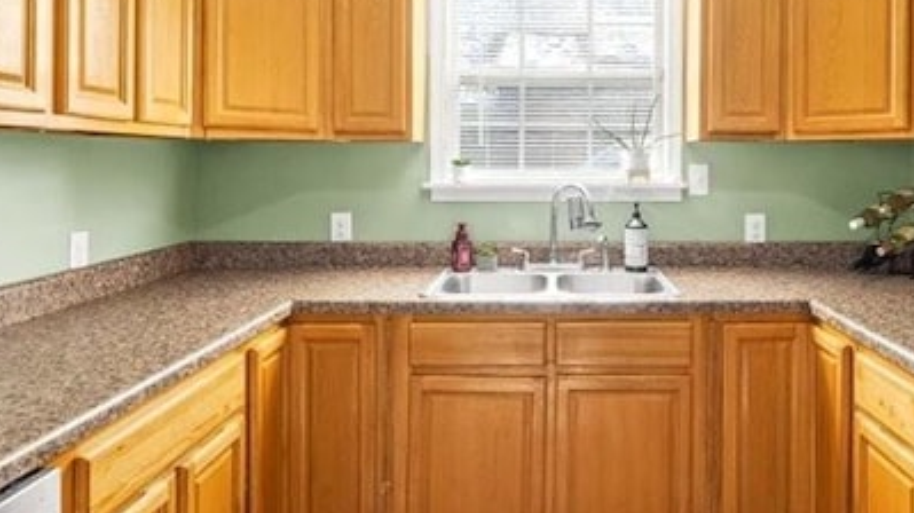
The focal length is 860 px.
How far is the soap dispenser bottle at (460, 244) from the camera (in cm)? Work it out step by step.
Edges: (462, 221), (462, 273)
Physical size: about 18.7 cm
Size in pixels = 273 - 221 = 52 px
Depth = focal length * physical size / size in pixels = 860 * 18.7 / 52 = 309.3 cm
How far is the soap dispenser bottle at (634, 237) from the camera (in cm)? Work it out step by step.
Edges: (636, 202), (635, 272)
Physical size: about 25.6 cm
Size in pixels = sqrt((636 - 635)^2 + (272 - 202)^2) = 70 px
Depth = focal length * physical size / size in pixels = 860 * 25.6 / 70 = 314.5 cm
